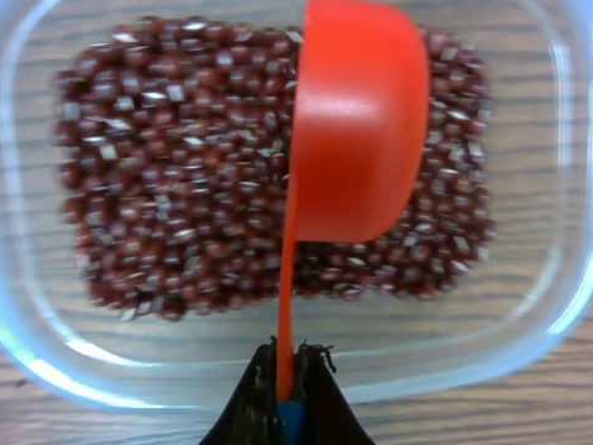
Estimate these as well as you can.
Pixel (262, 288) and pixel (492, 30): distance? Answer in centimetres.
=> 14.1 centimetres
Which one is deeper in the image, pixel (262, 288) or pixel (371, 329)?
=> Pixel (371, 329)
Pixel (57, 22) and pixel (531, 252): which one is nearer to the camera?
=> Pixel (57, 22)
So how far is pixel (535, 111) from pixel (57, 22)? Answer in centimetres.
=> 19.7 centimetres
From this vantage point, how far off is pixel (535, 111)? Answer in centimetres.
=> 17.1 centimetres
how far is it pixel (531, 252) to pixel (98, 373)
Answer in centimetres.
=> 19.7 centimetres
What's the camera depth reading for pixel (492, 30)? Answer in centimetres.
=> 16.5 centimetres
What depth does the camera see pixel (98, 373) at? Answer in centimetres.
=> 17.0 centimetres
